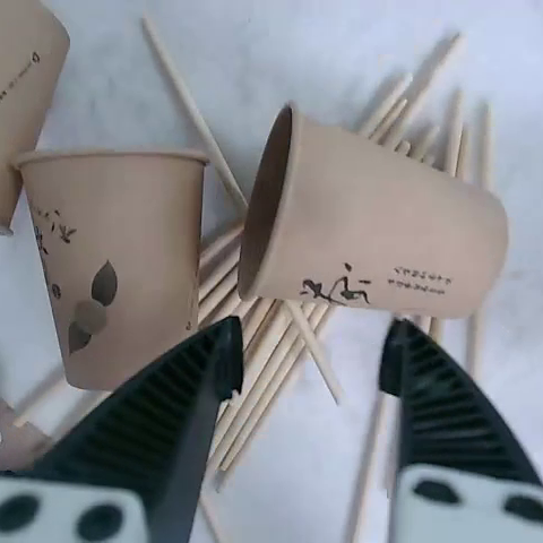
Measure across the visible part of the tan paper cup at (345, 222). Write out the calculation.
Actual size ≈ 9.5 cm
Opposite edges: (251, 197), (501, 265)
Size in the image = √((501 - 251)² + (265 - 197)²) = 259 px
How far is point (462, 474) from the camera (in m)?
0.080
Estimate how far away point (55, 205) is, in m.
0.173
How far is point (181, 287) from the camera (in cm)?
18.8
